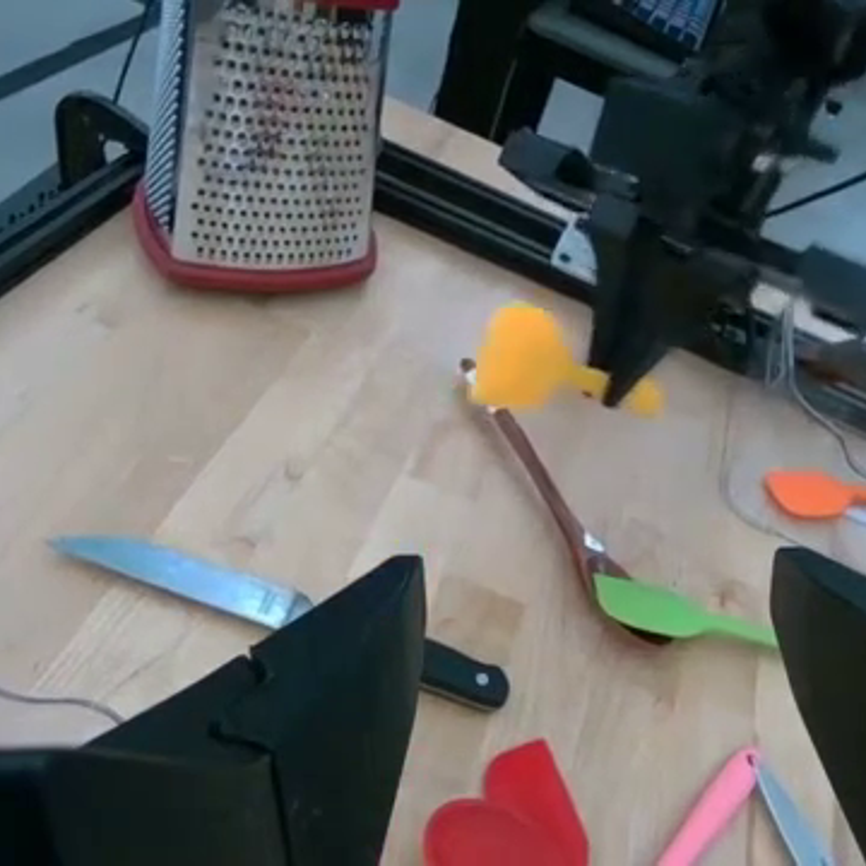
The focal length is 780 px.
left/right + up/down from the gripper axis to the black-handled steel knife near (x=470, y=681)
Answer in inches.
Go 1.4 inches left and 7.0 inches down.
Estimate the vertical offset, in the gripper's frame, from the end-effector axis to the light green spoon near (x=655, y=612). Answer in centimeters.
The gripper should go 17.8 centimeters down.
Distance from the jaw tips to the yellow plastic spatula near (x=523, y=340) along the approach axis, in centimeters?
16.1 centimeters forward.
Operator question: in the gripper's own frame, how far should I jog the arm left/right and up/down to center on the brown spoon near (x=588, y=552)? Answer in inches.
Shift 1.1 inches right and 6.3 inches down.
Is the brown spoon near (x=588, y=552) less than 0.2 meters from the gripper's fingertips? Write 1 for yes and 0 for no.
0
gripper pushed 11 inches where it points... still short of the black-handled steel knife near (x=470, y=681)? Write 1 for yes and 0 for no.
0
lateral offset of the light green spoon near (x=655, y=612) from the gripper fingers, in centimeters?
6.2 centimeters right or so.
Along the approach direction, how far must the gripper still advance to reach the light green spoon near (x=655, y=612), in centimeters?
27.3 centimeters from the fingertips.
